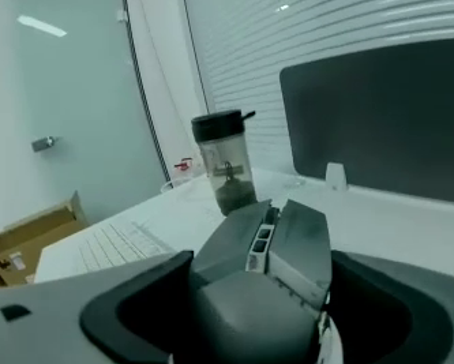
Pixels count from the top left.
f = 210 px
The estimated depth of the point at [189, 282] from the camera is 10.1 cm.
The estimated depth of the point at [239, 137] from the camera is 34.3 cm.
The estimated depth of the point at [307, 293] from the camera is 8.5 cm.
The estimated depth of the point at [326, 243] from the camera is 10.2 cm.
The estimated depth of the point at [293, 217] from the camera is 12.1 cm.
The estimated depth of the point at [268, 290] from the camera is 9.2 cm.
